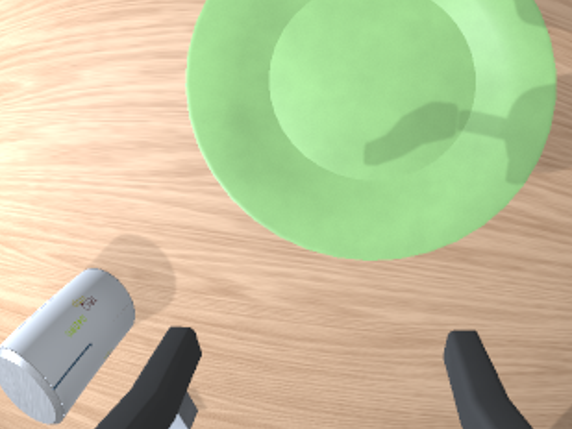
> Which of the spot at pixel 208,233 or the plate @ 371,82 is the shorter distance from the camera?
The plate @ 371,82.
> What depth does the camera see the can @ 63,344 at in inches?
Approx. 8.2 inches.
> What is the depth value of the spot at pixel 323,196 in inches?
Approx. 9.1 inches.
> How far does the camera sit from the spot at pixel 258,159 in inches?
Approx. 9.0 inches.
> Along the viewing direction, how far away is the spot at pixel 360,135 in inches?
Approx. 8.7 inches.
